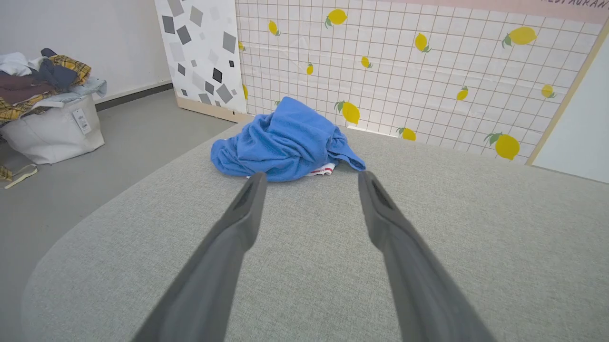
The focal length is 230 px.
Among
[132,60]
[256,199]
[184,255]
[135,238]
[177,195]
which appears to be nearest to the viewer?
[256,199]

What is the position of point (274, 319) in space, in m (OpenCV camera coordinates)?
(-0.025, 0.135, 0.195)

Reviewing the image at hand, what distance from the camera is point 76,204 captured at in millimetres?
804

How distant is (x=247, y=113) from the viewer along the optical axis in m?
1.258

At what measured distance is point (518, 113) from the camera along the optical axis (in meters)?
0.755

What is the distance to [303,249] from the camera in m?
0.245

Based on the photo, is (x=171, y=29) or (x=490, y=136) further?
(x=171, y=29)

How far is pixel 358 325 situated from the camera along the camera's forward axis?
190mm

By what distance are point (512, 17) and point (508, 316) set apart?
2.786ft

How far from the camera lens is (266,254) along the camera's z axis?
0.789 ft

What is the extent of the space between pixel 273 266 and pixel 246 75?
3.562 feet

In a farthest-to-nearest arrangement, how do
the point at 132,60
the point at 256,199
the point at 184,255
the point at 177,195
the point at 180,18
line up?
1. the point at 132,60
2. the point at 180,18
3. the point at 177,195
4. the point at 184,255
5. the point at 256,199

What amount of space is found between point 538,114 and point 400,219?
1002 mm

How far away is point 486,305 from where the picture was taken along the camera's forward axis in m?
0.198

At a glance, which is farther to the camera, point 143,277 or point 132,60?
point 132,60

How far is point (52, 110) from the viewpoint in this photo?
897 mm

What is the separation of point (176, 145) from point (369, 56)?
0.983 m

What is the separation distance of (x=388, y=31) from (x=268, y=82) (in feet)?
1.840

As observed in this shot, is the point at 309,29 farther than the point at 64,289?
Yes

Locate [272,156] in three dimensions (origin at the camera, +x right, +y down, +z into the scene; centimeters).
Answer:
(-4.1, -0.8, 30.0)

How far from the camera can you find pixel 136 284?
21.8 centimetres

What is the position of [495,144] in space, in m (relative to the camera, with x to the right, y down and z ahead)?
(0.699, -0.064, 0.828)

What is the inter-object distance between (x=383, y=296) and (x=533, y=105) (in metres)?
0.907
